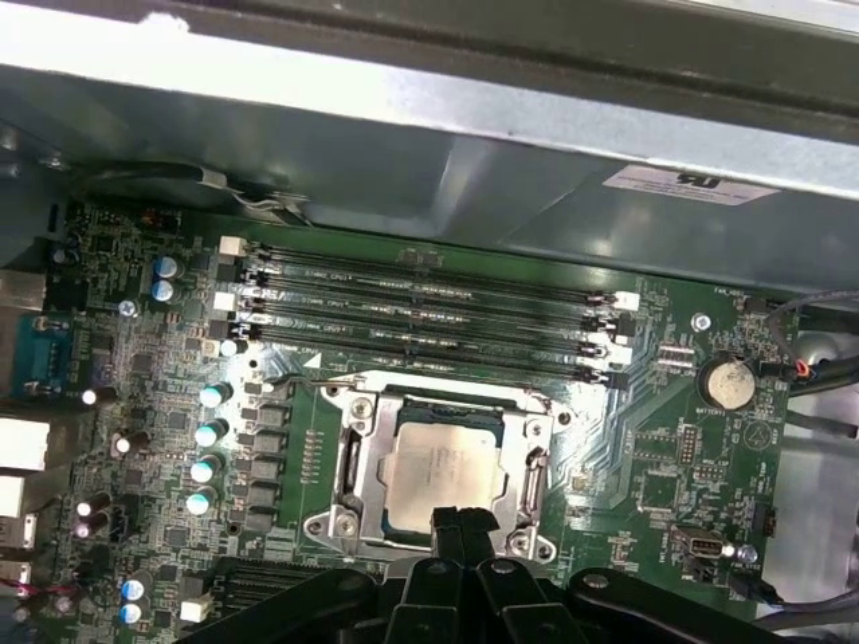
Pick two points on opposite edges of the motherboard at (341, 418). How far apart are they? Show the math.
Physical size ≈ 28.2 cm
Edge pixels: (93, 422), (785, 411)
Size in the image = √((785 - 93)² + (422 - 411)²) = 692 px
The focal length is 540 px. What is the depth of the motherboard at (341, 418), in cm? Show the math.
Distance = focal length × physical size / size in the image = 540 × 28.2 / 692 = 22.0 cm
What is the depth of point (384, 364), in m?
0.212
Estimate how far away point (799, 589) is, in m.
0.241
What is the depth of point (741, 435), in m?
0.223
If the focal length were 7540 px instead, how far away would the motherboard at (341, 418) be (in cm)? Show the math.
Distance = focal length × physical size / size in the image = 7540 × 28.2 / 692 = 307.3 cm
